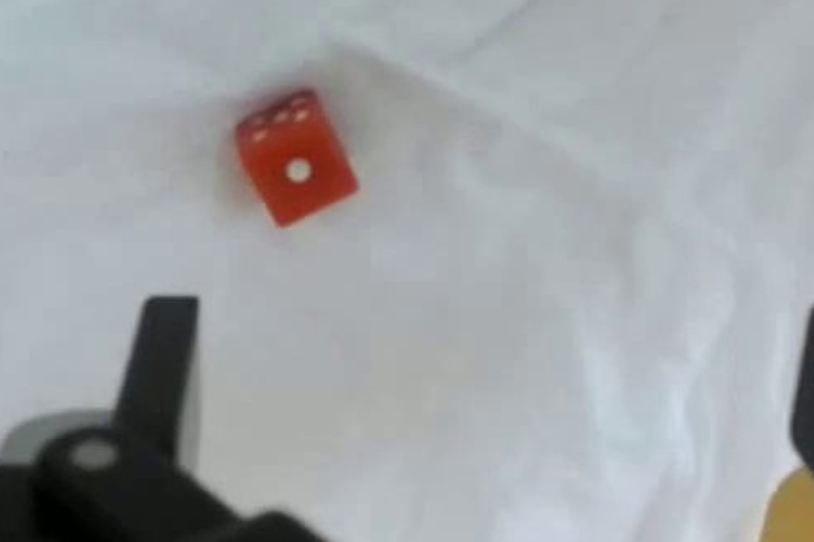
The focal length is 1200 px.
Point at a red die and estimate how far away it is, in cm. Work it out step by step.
Pixel: (290, 153)
Opposite edges: (268, 108), (319, 209)
Apparent span = √((319 − 268)² + (209 − 108)²) = 113 px
True span ≈ 1.8 cm
Distance from the camera = focal length × true span ÷ apparent span = 1200 × 1.8 ÷ 113 = 19.1 cm
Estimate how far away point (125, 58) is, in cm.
19.2
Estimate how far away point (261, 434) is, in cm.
22.1
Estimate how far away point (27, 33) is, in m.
0.19
